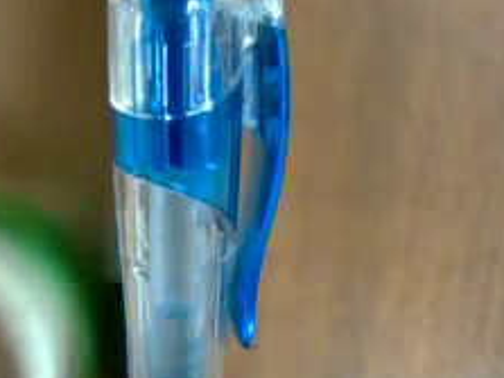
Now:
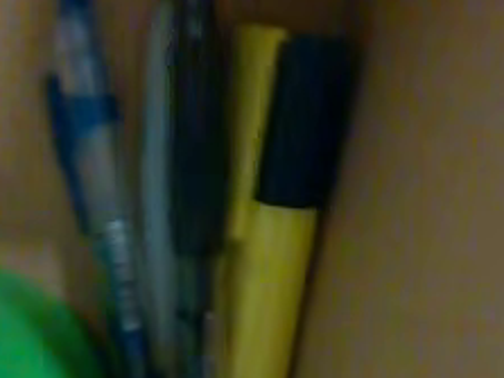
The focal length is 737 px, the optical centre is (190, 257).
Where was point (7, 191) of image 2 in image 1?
[37, 153]
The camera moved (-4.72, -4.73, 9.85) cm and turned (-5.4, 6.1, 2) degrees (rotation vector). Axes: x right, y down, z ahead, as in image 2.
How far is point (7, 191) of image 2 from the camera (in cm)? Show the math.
In image 1: (37, 153)
Lens distortion: small
Without the rotation = (37, 153) rotated by (5.4, -6.1, -2) degrees = (-56, 84)
Disparity in y = 84 - 191 = -107 px
Pixels from centre = 84 - 257 = -173 px
Depth = (focal length * move down - pixels from centre * move ahead) / disparity = (737 * (-4.73) - (-173) * 9.85) / (-107) = (-3486.01 - (-1704.05)) / (-107) = -1781.96 / (-107) = 16.7 cm
